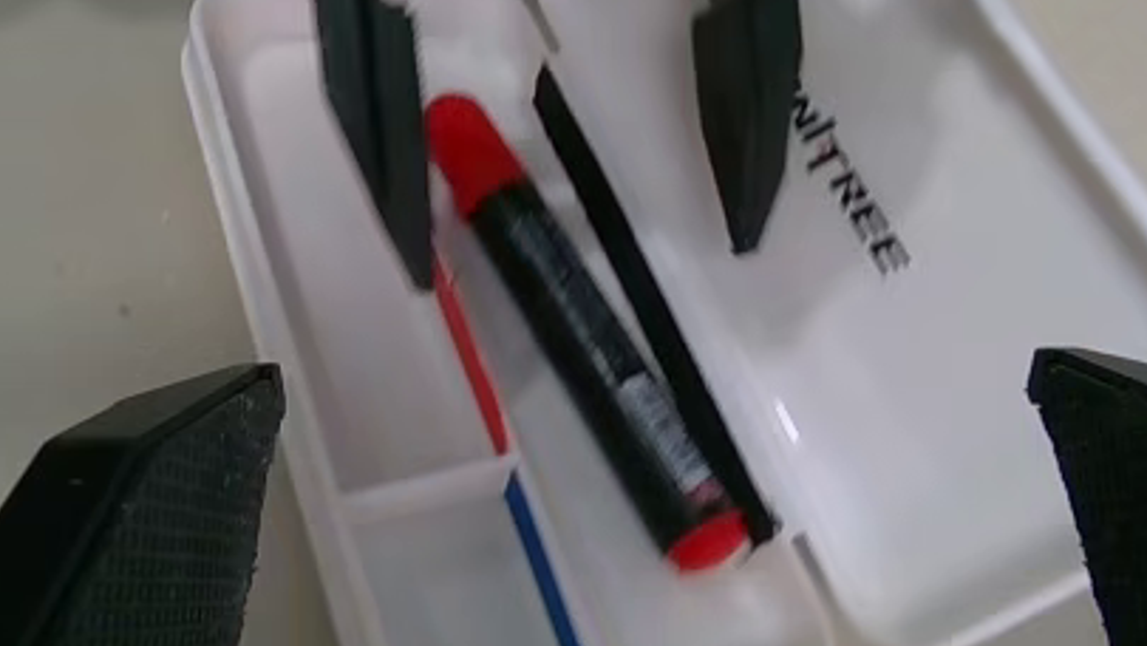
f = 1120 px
How long is it, the red marker? Measure in millimetres.
Answer: Based on the photo, the length of the red marker is estimated at 125 mm.
Depth to the logo, please. Measure in millimetres.
Answer: Relative to the camera, the logo sits at a depth of 232 mm.
Planning a pinch grasp on the red marker: how wide is it? Measure in millimetres.
Answer: A grasp on the red marker requires a jaw opening of about 16 mm.
Give me the range from the camera to the lid at (958, 228). Measure in millimetres.
Answer: The lid at (958, 228) appears at a camera distance of 207 mm.
